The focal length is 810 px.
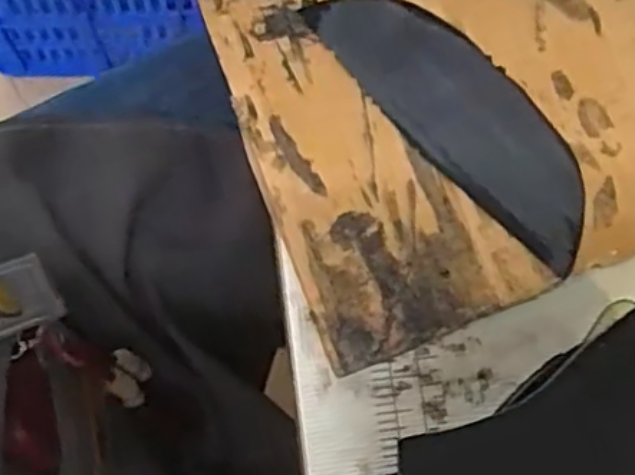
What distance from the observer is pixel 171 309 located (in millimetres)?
494

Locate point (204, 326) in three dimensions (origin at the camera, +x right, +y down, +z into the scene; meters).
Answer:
(-0.070, 0.056, 0.503)

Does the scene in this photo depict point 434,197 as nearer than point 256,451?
Yes

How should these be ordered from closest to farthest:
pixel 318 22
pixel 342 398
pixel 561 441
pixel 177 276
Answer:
pixel 561 441 < pixel 342 398 < pixel 318 22 < pixel 177 276

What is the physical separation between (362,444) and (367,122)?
0.124m

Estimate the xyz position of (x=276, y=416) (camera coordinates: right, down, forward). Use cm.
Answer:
(-2.6, 11.6, 51.4)

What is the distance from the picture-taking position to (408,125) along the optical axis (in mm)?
319

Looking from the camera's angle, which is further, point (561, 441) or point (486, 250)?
point (486, 250)

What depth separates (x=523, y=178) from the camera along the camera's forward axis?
0.318 metres

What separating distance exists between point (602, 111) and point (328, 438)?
17.0 centimetres

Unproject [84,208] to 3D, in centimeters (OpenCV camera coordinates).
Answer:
(-13.3, -1.6, 46.4)

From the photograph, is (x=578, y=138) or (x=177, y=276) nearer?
(x=578, y=138)

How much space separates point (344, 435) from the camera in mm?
296

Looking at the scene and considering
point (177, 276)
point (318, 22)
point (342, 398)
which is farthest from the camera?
point (177, 276)

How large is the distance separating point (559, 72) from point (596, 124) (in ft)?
0.086

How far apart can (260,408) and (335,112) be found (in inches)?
9.91

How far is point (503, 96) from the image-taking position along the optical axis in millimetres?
327

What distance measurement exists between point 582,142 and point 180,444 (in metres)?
0.297

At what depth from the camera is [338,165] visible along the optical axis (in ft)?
1.031

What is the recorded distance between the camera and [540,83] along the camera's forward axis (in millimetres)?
328

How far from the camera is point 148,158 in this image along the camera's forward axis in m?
0.472

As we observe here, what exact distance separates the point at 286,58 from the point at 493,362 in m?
0.144

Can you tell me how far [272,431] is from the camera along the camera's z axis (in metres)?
0.510
